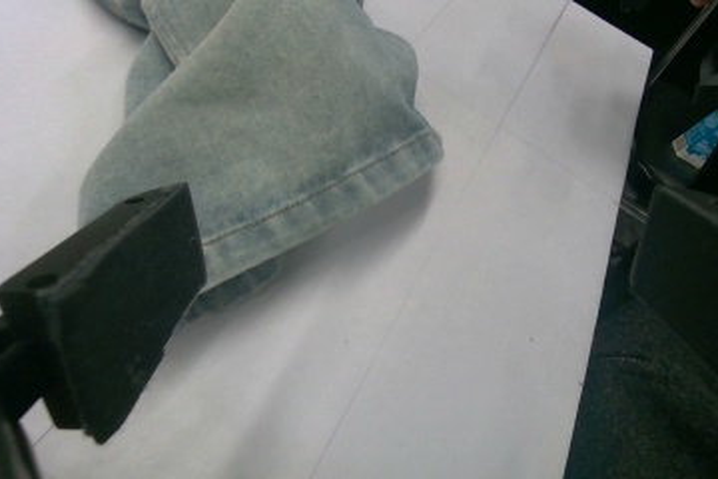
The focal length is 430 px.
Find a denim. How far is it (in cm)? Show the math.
Pixel: (274, 118)
Endpoints: (98, 156), (439, 156)
Size in the image = 439 − 98 = 341 px
Physical size ≈ 15.2 cm
Distance = focal length × physical size / size in the image = 430 × 15.2 / 341 = 19.2 cm
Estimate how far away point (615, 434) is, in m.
0.224
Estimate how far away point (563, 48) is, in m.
0.408
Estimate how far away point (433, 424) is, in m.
0.202
